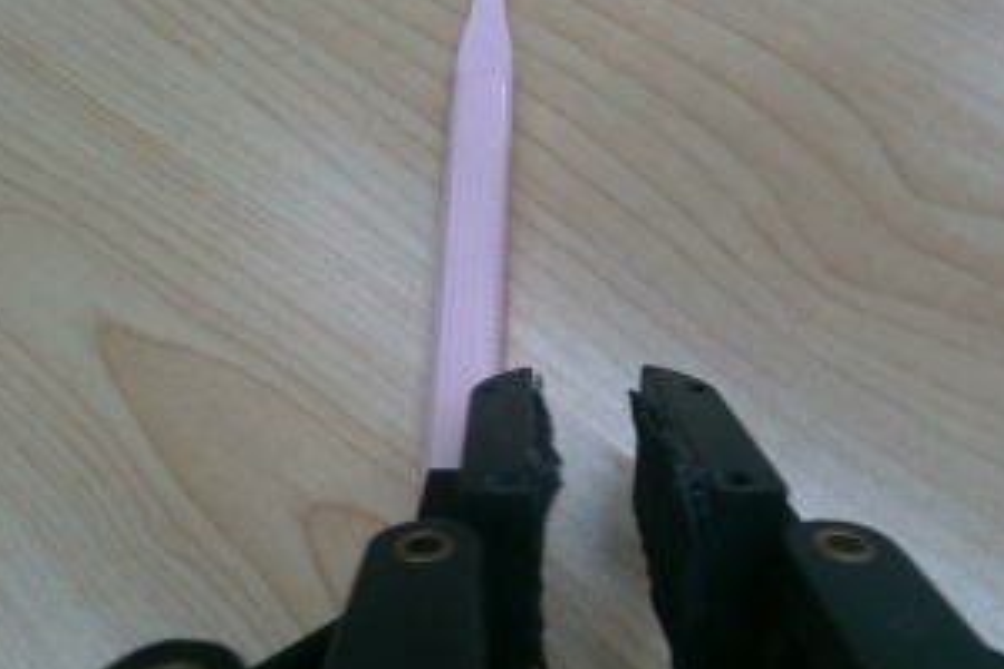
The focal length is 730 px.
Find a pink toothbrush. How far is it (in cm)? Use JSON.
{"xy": [470, 356], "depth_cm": 13.2}
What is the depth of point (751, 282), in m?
0.137
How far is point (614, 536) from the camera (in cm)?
12.1
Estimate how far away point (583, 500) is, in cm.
12.3
